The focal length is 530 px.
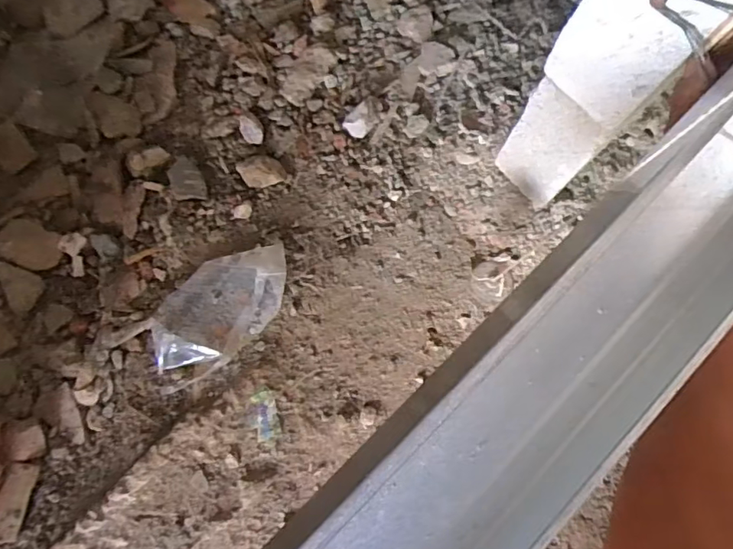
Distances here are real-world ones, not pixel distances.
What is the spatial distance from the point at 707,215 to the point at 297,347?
405mm

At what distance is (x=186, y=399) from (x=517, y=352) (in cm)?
41.4

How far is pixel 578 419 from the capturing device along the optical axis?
0.869ft

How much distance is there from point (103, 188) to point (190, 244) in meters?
0.123

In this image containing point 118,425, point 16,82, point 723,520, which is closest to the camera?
point 723,520

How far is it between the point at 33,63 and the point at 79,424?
17.35 inches

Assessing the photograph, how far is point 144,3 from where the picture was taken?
0.700m

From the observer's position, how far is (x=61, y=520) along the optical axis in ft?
1.814

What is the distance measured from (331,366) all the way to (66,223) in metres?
0.353

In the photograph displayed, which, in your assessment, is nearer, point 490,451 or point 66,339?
point 490,451

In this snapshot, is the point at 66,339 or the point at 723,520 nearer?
the point at 723,520

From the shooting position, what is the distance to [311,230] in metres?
0.611

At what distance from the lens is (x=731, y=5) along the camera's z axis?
0.286 metres

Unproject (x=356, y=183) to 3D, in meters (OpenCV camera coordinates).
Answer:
(-0.012, -0.104, 0.613)

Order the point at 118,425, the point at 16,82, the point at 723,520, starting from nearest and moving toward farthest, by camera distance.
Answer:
the point at 723,520 < the point at 118,425 < the point at 16,82

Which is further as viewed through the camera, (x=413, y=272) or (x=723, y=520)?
(x=413, y=272)

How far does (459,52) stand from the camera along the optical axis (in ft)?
2.040

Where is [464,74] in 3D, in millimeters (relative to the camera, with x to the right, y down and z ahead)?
(114, -231, 617)

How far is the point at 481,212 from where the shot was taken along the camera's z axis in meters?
0.584

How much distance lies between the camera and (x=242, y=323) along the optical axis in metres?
0.589

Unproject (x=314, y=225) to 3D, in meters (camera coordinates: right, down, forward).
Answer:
(-0.059, -0.057, 0.612)

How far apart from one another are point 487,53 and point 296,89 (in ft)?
0.755

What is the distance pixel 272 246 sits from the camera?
605 mm
